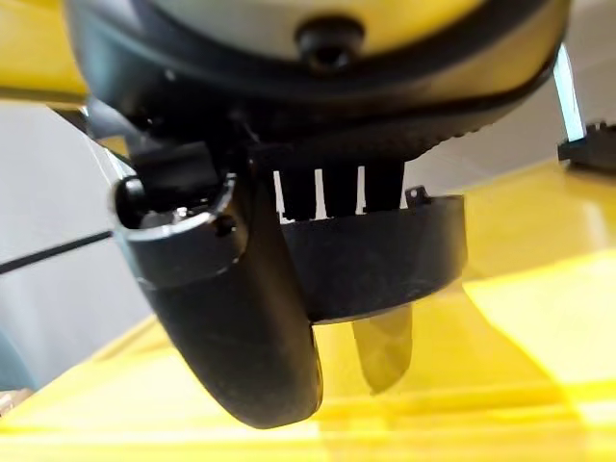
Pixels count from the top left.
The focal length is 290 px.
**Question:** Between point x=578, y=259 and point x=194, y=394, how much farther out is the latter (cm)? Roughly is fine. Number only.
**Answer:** 3

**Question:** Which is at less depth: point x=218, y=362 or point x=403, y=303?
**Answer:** point x=218, y=362

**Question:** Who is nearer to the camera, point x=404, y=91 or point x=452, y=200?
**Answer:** point x=404, y=91

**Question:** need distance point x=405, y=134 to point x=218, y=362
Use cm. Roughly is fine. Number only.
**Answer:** 6

